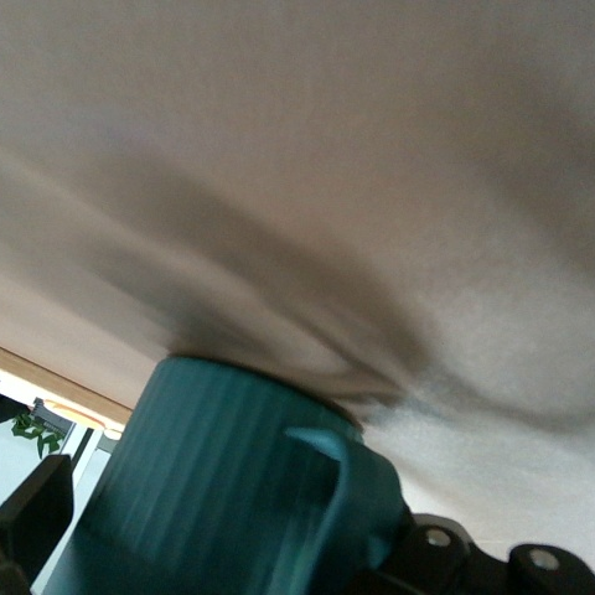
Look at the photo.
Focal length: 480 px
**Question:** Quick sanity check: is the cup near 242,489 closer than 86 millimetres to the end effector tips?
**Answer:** yes

